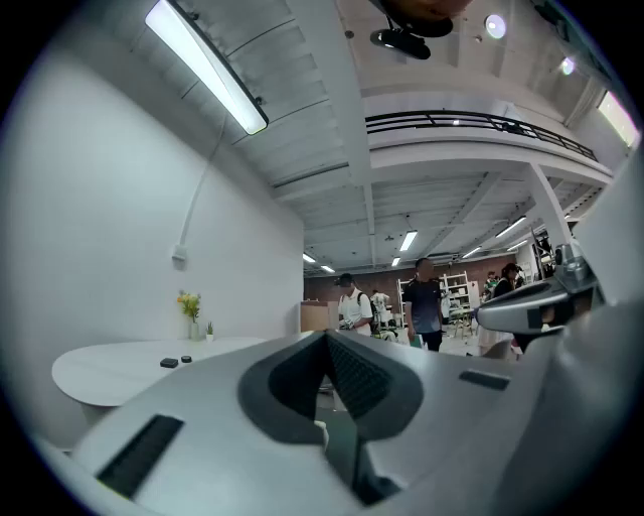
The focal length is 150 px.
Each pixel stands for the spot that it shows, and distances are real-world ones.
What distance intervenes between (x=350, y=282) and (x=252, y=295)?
1.271 meters

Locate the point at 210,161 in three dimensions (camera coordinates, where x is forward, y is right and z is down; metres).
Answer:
(1.038, -1.003, -0.835)

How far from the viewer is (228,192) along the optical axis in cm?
125.5

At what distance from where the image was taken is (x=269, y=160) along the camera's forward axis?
5.104ft

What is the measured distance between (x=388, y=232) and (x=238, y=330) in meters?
3.401

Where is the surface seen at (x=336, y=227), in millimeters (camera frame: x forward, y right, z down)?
(3166, 267, -601)

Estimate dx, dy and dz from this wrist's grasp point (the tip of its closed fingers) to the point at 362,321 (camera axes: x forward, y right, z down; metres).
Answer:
(1.763, 0.502, 0.818)

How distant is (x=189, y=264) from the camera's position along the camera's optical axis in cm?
87.6

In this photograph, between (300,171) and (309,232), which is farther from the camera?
(309,232)

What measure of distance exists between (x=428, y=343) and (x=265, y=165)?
2.946 metres

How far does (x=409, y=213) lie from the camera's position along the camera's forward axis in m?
2.682

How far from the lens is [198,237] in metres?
0.961

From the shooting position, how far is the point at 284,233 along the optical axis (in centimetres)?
216.3

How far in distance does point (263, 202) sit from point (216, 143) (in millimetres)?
834

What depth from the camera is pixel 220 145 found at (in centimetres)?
112.2

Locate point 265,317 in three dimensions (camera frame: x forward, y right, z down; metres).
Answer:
(1.550, -0.649, 0.688)

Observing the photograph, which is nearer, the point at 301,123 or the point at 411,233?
the point at 301,123

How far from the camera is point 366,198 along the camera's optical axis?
2012 mm

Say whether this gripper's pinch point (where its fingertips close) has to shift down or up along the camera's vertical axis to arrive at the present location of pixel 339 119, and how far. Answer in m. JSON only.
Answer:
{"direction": "up", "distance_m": 1.125}

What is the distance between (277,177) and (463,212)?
3.465m

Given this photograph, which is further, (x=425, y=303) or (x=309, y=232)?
(x=309, y=232)

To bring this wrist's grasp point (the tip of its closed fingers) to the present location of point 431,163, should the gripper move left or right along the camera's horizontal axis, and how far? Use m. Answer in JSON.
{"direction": "right", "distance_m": 1.134}

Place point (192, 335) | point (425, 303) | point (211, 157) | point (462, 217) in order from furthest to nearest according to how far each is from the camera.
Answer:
1. point (462, 217)
2. point (425, 303)
3. point (211, 157)
4. point (192, 335)

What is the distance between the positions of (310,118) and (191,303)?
176.0 centimetres

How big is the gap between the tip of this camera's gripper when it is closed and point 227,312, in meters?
1.377

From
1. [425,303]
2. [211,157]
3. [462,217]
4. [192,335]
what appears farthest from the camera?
[462,217]

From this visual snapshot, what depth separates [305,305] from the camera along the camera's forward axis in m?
2.103
